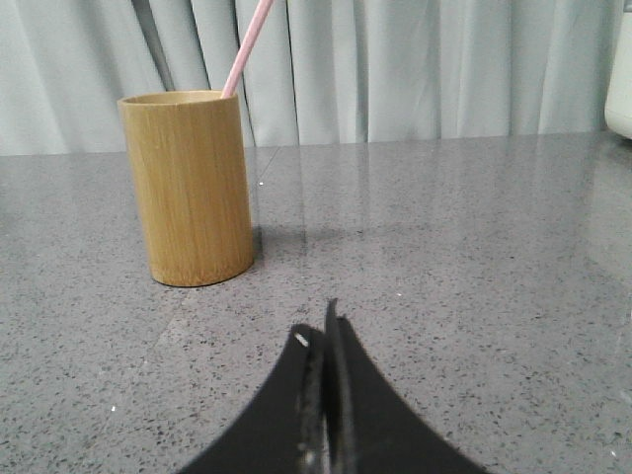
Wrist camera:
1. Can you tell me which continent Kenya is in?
Kenya is in Africa.
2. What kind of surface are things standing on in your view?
They are standing on a speckled grey surface that looks like stone.
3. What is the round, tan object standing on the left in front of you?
A bamboo-like cup
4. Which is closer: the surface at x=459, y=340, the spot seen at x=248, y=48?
surface at x=459, y=340
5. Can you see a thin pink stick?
Yes, on the left
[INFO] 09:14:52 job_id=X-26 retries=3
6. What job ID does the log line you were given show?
The job ID is X-26.
